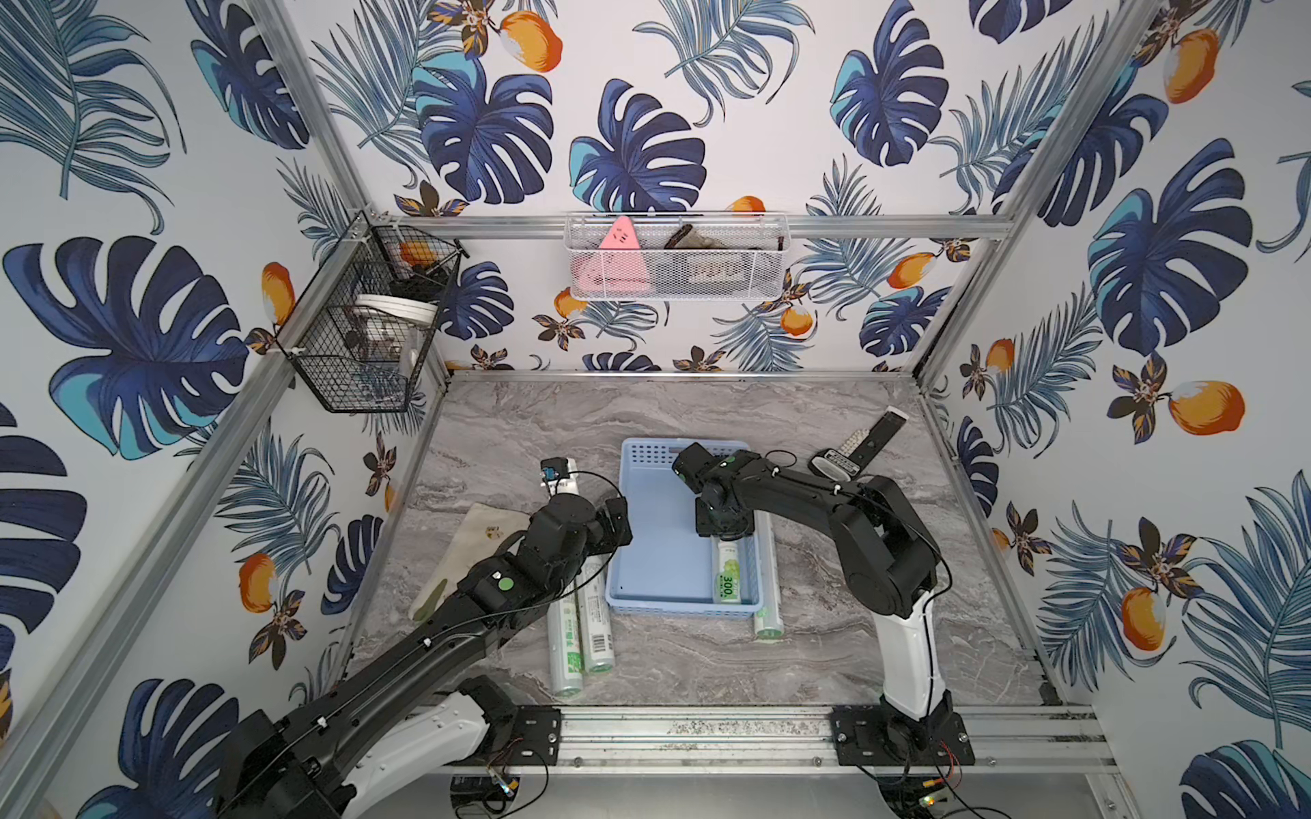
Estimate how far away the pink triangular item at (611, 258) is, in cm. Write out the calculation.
Physical size ~ 11.7 cm
Edges: (611, 224), (611, 293)
Apparent size = 293 - 224 = 69 px
Focal length ~ 510 px
Depth = focal length * physical size / apparent size = 510 * 11.7 / 69 = 86.5 cm
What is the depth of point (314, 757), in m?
0.407
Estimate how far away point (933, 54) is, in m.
0.761
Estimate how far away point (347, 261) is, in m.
0.854
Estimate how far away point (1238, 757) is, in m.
0.580
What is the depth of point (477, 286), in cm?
108.9
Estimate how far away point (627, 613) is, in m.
0.869
